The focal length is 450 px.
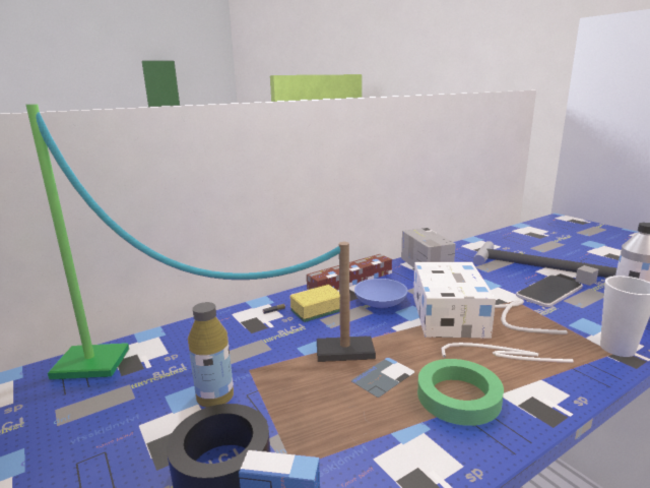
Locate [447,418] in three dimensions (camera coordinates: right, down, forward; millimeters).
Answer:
(158, 225, 579)

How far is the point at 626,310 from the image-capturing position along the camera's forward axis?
678 mm

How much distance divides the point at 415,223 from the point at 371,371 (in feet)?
2.349

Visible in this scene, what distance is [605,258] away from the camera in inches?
43.07

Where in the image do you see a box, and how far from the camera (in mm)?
(426, 247), 995 mm

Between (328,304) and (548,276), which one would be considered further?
(548,276)

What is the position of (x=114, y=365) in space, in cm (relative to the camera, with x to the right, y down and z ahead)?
(-32.7, 18.8, 69.8)

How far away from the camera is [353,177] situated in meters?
1.154

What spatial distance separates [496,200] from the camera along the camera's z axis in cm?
150.7

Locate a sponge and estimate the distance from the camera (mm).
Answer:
[315, 303], 834 mm

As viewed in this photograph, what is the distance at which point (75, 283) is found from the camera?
0.671 meters

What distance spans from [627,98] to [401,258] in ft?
2.572

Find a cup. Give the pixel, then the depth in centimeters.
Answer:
(625, 314), 68.1 centimeters

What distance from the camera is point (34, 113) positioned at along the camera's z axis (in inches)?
23.13

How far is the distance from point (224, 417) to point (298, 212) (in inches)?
24.51

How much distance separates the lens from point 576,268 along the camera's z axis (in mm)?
1004

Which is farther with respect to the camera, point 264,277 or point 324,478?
point 264,277

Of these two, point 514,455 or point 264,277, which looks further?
point 264,277

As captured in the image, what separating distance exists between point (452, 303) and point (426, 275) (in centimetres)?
10.1

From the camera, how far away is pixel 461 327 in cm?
76.4
